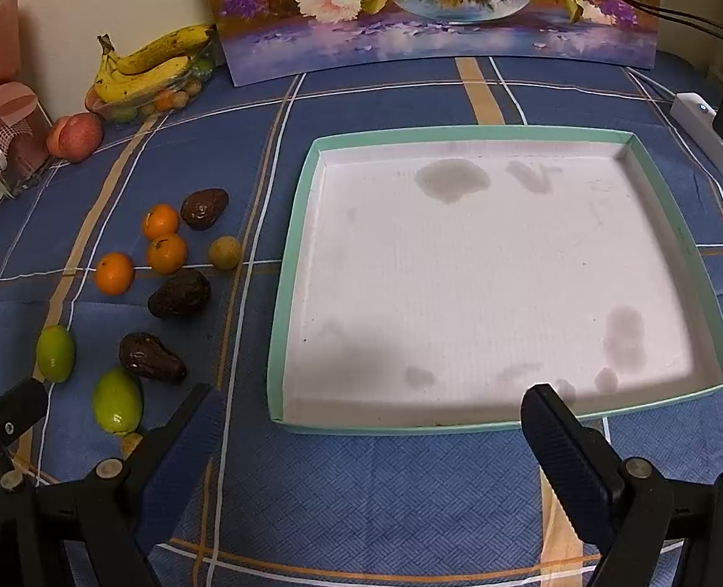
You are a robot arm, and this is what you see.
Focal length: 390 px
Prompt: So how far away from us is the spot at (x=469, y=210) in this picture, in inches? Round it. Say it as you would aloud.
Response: eleven inches

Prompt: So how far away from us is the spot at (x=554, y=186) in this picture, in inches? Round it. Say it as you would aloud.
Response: eleven inches

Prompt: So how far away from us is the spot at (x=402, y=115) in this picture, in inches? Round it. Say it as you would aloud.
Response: fourteen inches

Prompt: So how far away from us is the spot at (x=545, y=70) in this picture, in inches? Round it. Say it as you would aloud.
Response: fifteen inches

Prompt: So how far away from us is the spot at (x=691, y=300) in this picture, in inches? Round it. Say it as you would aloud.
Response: eight inches

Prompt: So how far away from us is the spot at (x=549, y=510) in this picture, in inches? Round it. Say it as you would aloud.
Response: seven inches

